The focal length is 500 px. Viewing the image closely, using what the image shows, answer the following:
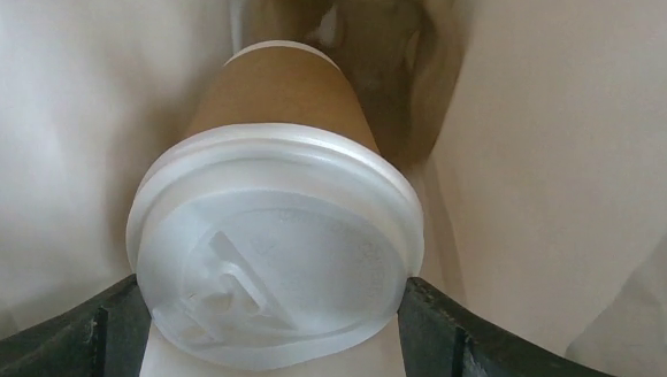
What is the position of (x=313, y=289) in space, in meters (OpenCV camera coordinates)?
(-0.006, 0.028, 0.138)

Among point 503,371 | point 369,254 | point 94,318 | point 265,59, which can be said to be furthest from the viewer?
point 265,59

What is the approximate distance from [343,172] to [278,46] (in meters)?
0.092

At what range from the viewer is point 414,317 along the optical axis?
12.7 centimetres

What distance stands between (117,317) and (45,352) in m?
0.032

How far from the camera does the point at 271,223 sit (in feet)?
0.407

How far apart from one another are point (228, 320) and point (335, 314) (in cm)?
3.1

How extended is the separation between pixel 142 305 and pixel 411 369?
75 millimetres

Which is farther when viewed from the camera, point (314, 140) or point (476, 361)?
point (314, 140)

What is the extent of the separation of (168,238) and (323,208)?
40 millimetres

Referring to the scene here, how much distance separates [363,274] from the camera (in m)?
0.135

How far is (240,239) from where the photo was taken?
12.6 cm

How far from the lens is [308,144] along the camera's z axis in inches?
4.73

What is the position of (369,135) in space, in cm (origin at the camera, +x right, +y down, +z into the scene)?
(1.1, -1.7, 16.1)

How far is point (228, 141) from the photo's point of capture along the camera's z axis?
0.119 m

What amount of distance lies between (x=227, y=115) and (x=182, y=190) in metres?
0.029

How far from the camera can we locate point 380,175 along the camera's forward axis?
127mm

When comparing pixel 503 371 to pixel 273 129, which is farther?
pixel 273 129

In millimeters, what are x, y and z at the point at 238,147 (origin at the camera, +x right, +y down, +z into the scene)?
(-23, -10, 119)

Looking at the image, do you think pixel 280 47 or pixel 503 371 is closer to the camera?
pixel 503 371

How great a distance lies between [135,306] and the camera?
0.414ft

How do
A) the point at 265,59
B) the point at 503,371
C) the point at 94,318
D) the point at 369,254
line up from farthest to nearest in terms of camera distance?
the point at 265,59 > the point at 369,254 > the point at 94,318 > the point at 503,371

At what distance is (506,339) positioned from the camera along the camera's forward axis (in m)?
0.095
